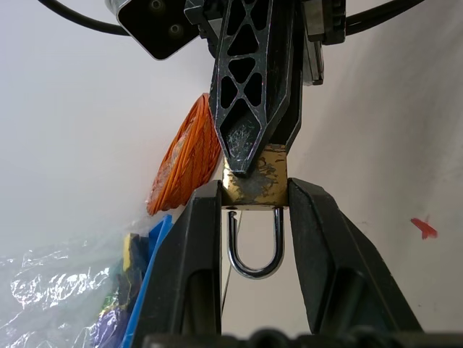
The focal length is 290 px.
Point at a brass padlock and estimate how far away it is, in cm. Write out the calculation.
Position in the image: (253, 190)
Opposite edges: (223, 178), (286, 177)
Span in the image = sqrt((286 - 223)^2 + (178 - 177)^2) = 63 px
True span: about 2.1 cm
Depth = focal length * true span / span in the image = 290 * 2.1 / 63 = 9.7 cm
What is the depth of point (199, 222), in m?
0.071
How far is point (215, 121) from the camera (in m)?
0.100
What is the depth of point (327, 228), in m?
0.068
